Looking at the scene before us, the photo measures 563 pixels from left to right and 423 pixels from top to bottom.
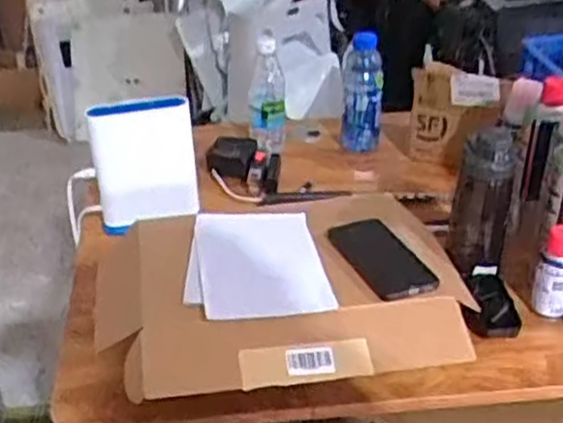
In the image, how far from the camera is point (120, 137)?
41.33 inches

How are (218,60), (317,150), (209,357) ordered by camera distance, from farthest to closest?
(218,60) > (317,150) > (209,357)

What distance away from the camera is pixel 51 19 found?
225.8 cm

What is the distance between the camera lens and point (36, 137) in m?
2.424

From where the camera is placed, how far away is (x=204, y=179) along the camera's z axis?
3.846 feet

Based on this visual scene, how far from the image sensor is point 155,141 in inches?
41.84

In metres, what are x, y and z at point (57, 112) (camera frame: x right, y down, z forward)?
(-0.718, -0.319, 2.426)

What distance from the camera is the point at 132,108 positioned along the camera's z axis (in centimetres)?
102.7

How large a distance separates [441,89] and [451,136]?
0.078 metres

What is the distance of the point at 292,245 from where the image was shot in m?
0.984

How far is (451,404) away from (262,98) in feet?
1.891

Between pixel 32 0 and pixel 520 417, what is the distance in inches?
75.27

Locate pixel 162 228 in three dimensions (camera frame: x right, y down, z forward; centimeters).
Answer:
(-16.4, 2.3, 104.5)

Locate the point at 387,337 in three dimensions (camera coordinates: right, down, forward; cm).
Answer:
(11.9, 14.2, 86.9)

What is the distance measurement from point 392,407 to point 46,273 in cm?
140.5

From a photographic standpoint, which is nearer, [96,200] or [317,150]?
[96,200]

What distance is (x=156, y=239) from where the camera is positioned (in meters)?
1.026

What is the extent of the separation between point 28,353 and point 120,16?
967 millimetres

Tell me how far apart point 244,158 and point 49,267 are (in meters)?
1.057

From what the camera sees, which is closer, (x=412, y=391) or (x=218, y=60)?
(x=412, y=391)

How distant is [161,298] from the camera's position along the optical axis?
890mm

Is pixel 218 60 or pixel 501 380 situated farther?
pixel 218 60

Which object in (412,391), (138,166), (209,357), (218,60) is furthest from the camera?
(218,60)
